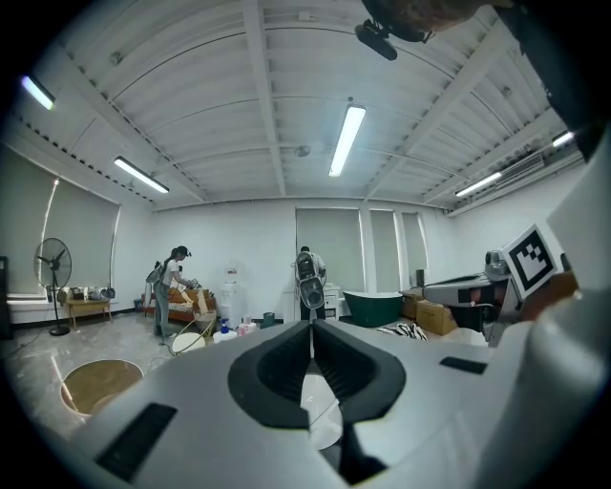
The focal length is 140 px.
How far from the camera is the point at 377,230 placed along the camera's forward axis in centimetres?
319.1

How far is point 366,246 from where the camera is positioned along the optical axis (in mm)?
3064

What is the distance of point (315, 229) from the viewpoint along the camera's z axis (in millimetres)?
3139

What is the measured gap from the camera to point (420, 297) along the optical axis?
2.116m

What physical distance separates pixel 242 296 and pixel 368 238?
295.9 centimetres

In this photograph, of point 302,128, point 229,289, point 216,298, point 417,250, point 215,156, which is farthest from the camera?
point 417,250

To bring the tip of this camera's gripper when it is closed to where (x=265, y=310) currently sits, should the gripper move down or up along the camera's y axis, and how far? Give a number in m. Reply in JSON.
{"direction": "down", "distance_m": 1.272}

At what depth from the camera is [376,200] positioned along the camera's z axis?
10.682 ft

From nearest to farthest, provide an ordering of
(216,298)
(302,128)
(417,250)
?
(302,128), (216,298), (417,250)

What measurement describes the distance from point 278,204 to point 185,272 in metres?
2.660

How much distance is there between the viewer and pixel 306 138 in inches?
65.52

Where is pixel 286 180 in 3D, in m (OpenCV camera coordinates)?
(-0.404, -1.282, 2.656)

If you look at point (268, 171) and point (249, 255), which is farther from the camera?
point (249, 255)

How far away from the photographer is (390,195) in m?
3.023

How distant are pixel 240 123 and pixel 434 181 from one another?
12.456 ft

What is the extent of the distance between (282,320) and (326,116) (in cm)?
341.2

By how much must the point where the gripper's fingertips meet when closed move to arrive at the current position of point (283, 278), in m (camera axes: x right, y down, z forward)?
(-0.507, 0.620, 2.761)

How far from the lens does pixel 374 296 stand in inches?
92.79

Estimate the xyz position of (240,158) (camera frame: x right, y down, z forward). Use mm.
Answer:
(-1056, -1372, 1934)

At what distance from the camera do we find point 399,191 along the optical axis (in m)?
2.993

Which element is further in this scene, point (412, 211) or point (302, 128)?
point (412, 211)

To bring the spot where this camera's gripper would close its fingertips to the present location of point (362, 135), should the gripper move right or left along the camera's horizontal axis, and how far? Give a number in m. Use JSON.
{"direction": "right", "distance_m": 0.723}

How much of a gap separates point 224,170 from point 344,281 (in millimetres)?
3186

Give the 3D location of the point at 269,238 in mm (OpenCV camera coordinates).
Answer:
(-798, -152, 2976)

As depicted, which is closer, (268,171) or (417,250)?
(268,171)

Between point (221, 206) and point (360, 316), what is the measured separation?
3.721 m

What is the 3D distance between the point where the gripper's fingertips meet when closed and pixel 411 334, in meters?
1.489
